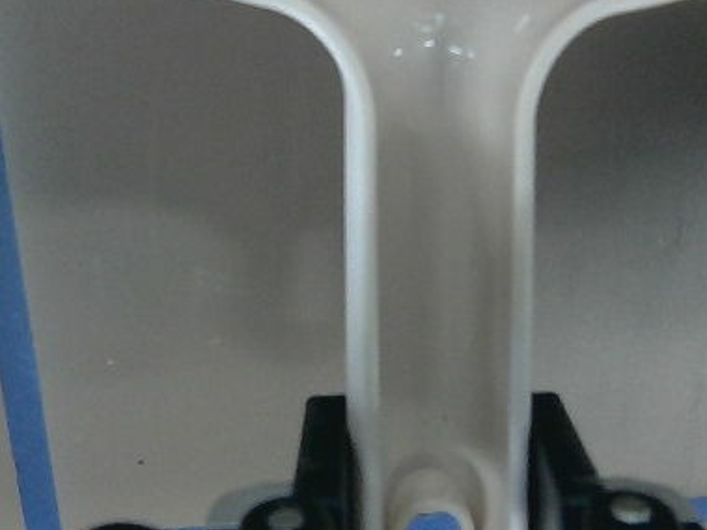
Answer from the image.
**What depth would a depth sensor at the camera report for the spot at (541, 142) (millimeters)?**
216 mm

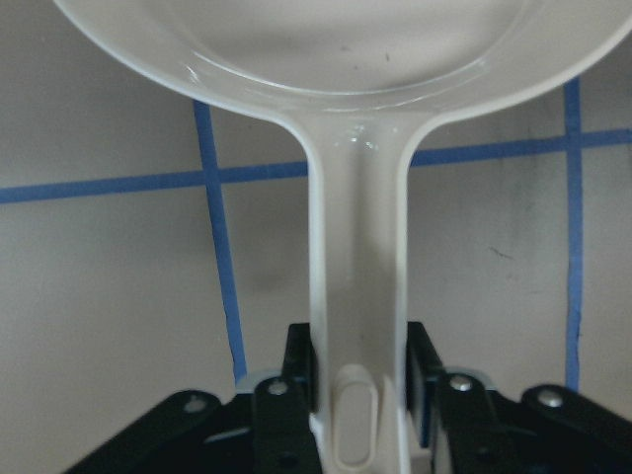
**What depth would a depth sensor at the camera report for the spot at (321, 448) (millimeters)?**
146 mm

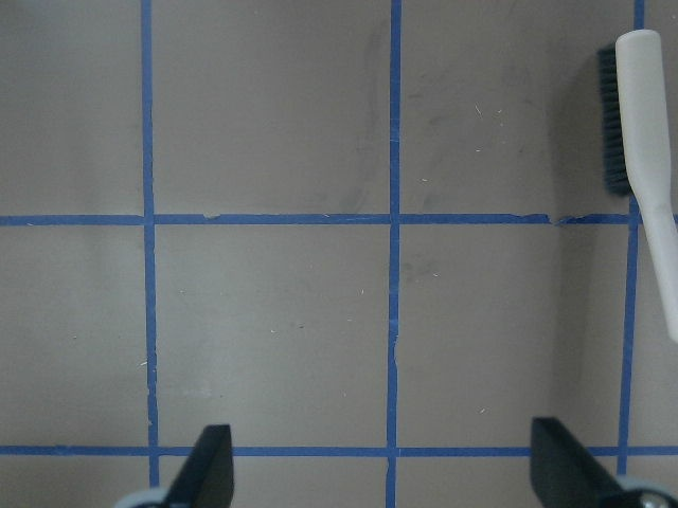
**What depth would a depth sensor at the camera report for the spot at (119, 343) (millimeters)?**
496 mm

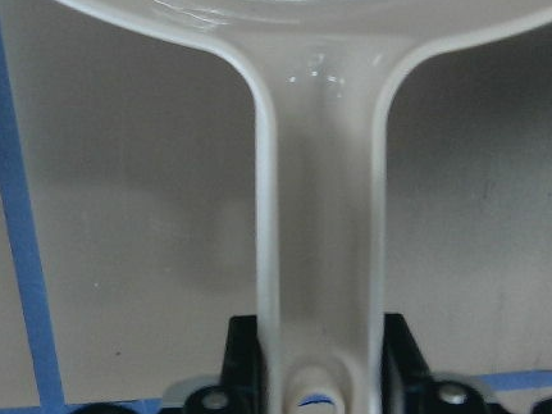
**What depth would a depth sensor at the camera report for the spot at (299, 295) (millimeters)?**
155 mm

